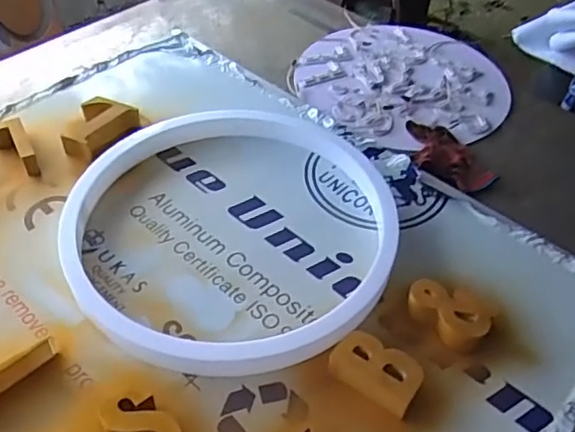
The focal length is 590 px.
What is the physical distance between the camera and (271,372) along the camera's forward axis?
0.758 meters

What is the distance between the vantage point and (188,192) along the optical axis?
1004 mm

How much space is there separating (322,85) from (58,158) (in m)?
0.580

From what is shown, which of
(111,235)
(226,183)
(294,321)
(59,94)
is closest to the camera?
(294,321)

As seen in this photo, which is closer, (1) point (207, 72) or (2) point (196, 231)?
(2) point (196, 231)

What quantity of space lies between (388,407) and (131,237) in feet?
1.541

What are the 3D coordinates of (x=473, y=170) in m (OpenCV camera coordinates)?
(0.351, -0.085, 1.105)

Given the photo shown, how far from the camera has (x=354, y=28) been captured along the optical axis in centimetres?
148.2

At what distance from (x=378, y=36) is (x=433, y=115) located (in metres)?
0.331

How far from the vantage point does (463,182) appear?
3.584ft

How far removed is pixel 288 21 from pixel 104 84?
57.2cm

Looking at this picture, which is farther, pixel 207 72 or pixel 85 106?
pixel 207 72

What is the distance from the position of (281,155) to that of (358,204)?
0.183 meters

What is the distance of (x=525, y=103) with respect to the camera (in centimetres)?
129.9

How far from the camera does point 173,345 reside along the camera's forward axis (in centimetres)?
77.5

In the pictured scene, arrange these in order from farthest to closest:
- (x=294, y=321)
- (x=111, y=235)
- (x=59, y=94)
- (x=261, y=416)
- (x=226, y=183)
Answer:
(x=59, y=94), (x=226, y=183), (x=111, y=235), (x=294, y=321), (x=261, y=416)

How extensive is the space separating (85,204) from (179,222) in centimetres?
14.8

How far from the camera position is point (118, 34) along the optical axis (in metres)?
1.389

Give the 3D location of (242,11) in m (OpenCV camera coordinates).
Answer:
(-0.119, -0.541, 1.550)

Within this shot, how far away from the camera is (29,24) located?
211.3 centimetres

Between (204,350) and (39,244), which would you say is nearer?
(204,350)

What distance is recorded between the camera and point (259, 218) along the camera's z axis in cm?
96.9

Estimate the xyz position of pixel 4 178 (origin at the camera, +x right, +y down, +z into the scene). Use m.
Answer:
(-0.488, -0.065, 1.011)
